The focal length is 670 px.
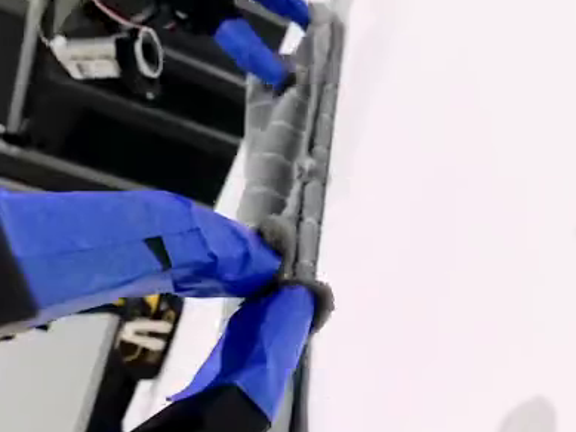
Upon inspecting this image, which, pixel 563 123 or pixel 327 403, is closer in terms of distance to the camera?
pixel 563 123

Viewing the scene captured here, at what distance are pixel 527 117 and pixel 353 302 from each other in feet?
0.390

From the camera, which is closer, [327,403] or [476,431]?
[476,431]

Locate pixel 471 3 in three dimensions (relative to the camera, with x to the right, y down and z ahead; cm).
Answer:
(7.1, -8.3, 25.5)

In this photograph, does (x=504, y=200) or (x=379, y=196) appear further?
(x=379, y=196)

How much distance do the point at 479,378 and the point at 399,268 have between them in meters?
0.075

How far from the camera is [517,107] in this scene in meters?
0.197

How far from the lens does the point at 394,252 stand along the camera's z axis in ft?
0.829

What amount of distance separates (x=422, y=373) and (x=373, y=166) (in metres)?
0.124

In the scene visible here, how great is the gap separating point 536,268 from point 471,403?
4.1 centimetres

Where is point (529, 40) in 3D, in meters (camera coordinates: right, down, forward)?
(0.075, -0.055, 0.204)

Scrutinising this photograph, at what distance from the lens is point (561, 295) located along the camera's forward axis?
0.153m

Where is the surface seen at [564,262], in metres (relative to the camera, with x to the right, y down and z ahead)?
(0.067, 0.011, 0.155)

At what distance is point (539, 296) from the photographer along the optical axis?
0.160m

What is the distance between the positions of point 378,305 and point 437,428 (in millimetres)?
72

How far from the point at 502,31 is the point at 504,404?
5.01 inches

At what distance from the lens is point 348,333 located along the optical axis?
0.273 m

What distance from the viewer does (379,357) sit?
23.8cm

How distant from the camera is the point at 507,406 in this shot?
0.524 feet

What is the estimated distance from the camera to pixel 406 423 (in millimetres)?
205

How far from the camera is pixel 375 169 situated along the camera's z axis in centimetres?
30.4
